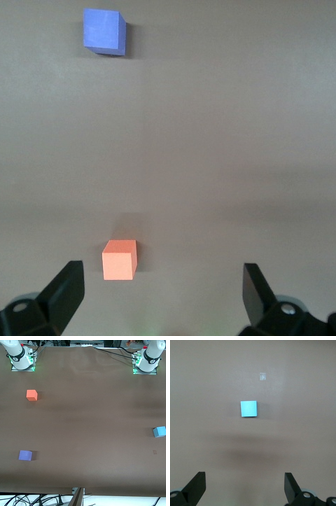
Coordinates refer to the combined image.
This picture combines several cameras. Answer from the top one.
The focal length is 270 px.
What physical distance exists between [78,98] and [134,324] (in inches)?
21.52

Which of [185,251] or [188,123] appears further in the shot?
[185,251]

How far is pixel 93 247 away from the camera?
62.5 centimetres

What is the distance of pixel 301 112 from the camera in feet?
1.767

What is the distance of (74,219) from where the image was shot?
0.612 m

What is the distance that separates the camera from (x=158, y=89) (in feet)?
1.778

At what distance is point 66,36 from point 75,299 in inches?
20.58

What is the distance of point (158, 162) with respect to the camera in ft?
1.885

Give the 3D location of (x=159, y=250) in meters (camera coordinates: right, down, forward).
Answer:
(-0.019, 0.190, 0.620)

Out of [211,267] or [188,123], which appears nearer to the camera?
[188,123]

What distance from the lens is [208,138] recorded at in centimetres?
55.9

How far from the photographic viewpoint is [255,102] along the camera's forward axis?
539 millimetres

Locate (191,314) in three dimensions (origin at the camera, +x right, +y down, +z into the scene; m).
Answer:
(0.058, 0.357, 0.655)

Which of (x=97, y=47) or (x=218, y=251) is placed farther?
(x=218, y=251)

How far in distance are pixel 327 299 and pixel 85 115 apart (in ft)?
2.313

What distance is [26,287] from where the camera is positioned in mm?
654

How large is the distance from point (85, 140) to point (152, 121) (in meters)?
0.145

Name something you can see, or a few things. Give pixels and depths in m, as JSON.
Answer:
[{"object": "purple block", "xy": [104, 32], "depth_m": 0.468}, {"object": "orange block", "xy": [120, 260], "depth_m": 0.565}]
